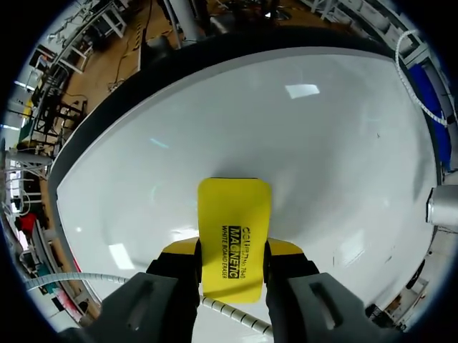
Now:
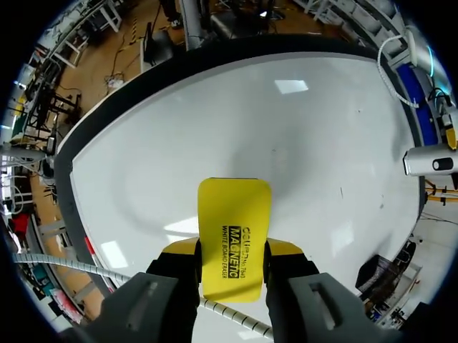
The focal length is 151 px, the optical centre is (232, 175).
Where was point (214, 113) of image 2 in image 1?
[151, 162]
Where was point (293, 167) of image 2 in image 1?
hidden
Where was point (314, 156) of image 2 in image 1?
[295, 222]
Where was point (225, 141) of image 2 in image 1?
[164, 201]
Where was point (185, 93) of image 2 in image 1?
[126, 132]
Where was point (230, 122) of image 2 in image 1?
[168, 174]
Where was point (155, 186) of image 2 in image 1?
[110, 237]
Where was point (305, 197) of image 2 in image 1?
hidden
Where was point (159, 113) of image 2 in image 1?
[106, 157]
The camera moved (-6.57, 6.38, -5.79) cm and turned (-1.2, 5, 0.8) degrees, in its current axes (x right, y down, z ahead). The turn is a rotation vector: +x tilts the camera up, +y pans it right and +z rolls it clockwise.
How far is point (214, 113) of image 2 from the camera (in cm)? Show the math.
In image 1: (151, 162)
Lens distortion: too large to triangulate
Estimated depth ≈ 18.0 cm
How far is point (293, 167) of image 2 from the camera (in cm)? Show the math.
In image 1: hidden, so can't triangulate
Estimated depth ≈ 18.3 cm
